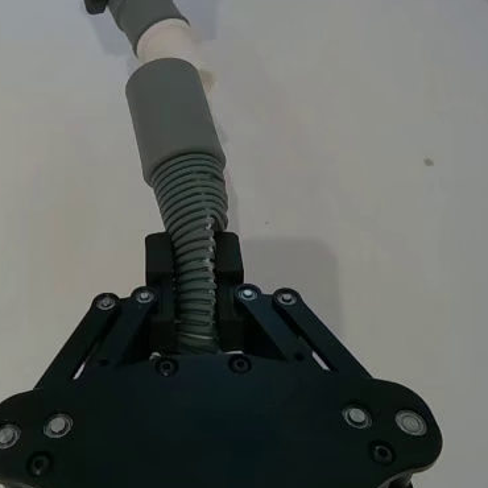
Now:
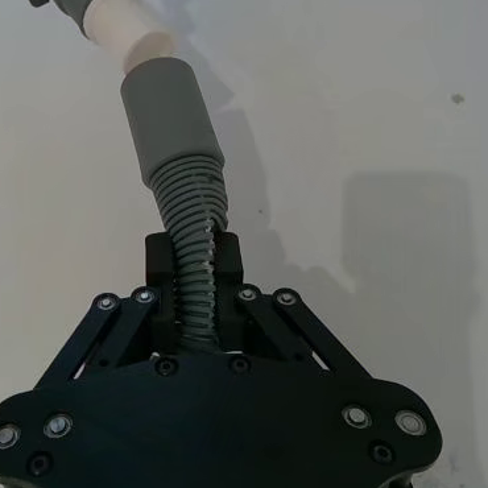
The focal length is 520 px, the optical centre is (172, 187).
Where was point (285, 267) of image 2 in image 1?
[284, 282]
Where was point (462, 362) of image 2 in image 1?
[424, 376]
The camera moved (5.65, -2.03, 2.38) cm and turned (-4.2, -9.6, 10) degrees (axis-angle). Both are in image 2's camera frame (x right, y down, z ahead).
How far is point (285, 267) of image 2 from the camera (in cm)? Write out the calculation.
Match in image 1: (284, 282)
Lens distortion: small
Without the rotation = (284, 282) rotated by (4.2, 9.6, -10) degrees = (390, 218)
Parallax in x = 390 - 285 = 105 px
Pixels from centre = 390 - 172 = 218 px
Depth = (focal length * move right - pixels from centre * move ahead) / parallax = (520 * 5.65 - 218 * 2.38) / 105 = (2938 - 518.84) / 105 = 2419.16 / 105 = 23.0 cm
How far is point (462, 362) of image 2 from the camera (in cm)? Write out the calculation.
Match in image 1: (424, 376)
Lens distortion: small
Without the rotation = (424, 376) rotated by (4.2, 9.6, -10) degrees = (564, 294)
Parallax in x = 564 - 462 = 102 px
Pixels from centre = 564 - 172 = 392 px
Depth = (focal length * move right - pixels from centre * move ahead) / parallax = (520 * 5.65 - 392 * 2.38) / 102 = (2938 - 932.96) / 102 = 2005.04 / 102 = 19.7 cm
